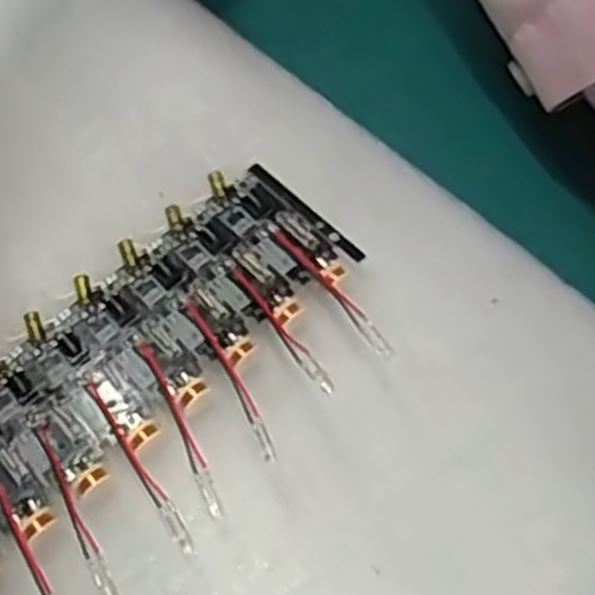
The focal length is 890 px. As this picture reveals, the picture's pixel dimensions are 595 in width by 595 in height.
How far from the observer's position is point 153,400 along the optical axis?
0.218 meters

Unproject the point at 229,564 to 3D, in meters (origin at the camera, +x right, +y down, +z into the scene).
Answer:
(-0.017, 0.060, 0.210)

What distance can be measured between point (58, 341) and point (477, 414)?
0.104 m

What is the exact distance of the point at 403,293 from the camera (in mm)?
241

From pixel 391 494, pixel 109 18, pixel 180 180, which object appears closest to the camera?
pixel 391 494

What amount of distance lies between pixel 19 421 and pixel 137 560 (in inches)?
1.69

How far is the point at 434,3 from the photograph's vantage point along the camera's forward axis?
30.1 centimetres

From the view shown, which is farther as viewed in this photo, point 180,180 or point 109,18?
point 109,18

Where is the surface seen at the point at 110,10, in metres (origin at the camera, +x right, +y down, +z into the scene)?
(-0.061, -0.094, 0.278)

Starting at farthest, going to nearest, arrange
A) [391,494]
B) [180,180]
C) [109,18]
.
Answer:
[109,18]
[180,180]
[391,494]

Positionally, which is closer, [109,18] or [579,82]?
[579,82]

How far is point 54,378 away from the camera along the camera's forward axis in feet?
0.718

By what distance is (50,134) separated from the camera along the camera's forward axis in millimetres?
255

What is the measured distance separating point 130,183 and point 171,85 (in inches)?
1.47

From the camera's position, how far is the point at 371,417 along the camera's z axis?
228 mm

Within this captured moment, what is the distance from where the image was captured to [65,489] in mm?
208

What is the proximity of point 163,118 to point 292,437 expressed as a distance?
0.101 meters

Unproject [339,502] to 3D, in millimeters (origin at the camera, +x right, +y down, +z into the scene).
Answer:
(8, 47, 219)

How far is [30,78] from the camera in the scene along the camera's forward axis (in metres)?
0.263

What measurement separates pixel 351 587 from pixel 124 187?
0.389ft

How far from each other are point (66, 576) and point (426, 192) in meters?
0.137

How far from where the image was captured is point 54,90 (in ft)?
0.861
